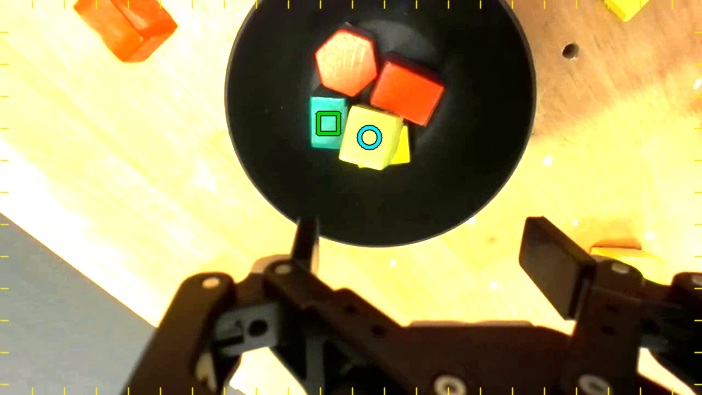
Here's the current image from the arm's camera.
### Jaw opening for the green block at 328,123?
2.3 centimeters

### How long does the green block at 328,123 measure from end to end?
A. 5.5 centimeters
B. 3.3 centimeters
B. 3.3 centimeters

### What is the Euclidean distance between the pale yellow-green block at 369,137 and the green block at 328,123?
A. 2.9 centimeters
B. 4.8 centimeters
A. 2.9 centimeters

